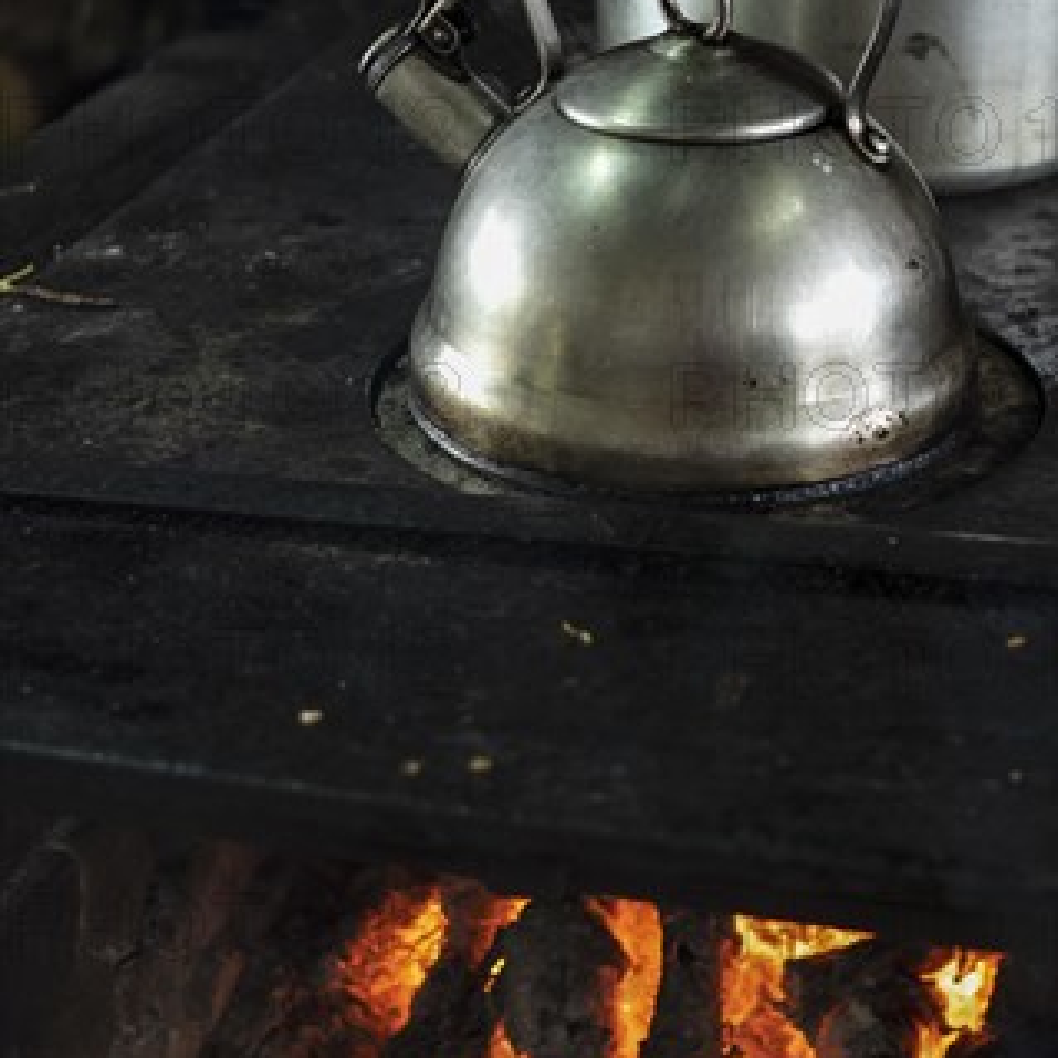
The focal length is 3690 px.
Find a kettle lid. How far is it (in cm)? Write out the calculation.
Position in the image: (694, 77)
Edges: (562, 81), (827, 81)
Apparent size = 827 - 562 = 265 px
True size ≈ 9.7 cm
Distance from the camera = focal length × true size / apparent size = 3690 × 9.7 / 265 = 135.1 cm
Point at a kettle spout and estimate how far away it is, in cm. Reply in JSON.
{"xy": [436, 77], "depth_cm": 144.5}
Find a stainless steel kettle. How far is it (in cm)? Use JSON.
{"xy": [674, 230], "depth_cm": 131.9}
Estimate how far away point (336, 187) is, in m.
1.683
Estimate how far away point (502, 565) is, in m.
1.312
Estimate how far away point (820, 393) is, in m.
1.339
